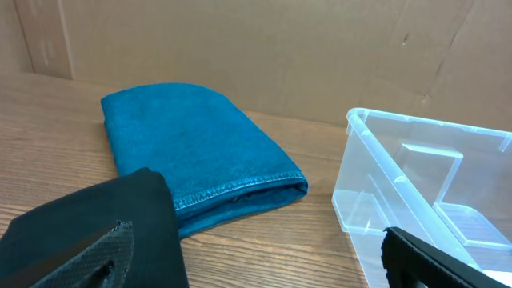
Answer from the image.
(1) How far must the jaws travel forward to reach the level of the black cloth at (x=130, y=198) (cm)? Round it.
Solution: 12 cm
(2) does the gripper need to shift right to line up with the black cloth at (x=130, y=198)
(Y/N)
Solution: N
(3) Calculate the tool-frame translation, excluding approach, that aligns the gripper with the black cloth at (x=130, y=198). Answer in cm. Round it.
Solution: 11 cm to the left, 7 cm down
